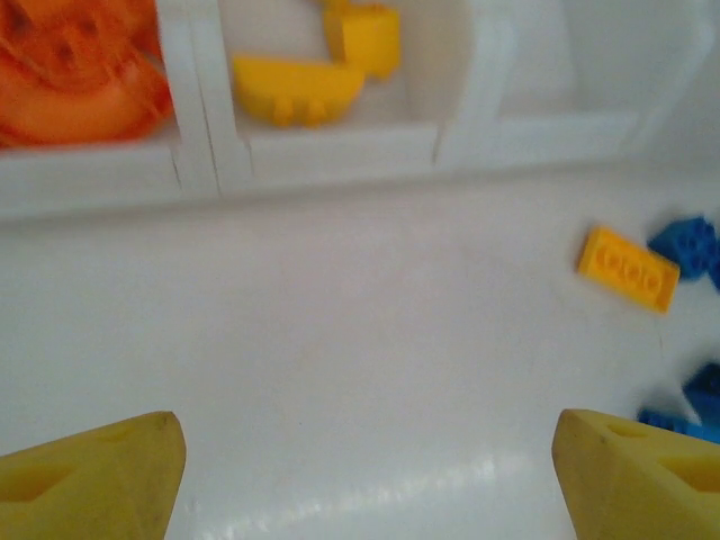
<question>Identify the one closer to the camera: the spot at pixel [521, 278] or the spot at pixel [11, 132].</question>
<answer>spot at pixel [11, 132]</answer>
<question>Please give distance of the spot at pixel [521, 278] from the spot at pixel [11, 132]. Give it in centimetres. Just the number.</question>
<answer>26</answer>
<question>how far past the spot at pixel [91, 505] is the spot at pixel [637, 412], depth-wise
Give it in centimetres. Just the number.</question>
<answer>22</answer>
